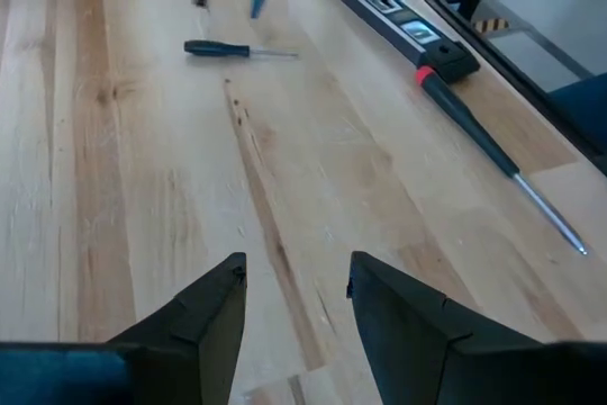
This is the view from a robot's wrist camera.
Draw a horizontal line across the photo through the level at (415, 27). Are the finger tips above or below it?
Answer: below
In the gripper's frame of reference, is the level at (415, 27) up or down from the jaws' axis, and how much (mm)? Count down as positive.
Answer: -94
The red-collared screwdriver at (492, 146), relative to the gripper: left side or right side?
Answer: right
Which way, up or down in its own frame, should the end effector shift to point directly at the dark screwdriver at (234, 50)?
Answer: up
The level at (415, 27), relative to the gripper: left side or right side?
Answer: right
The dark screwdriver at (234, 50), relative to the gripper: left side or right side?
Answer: left
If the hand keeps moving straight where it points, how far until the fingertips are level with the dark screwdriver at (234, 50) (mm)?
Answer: 242
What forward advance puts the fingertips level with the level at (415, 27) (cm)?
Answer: 25.9
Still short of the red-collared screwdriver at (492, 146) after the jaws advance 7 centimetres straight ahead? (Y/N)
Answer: Y
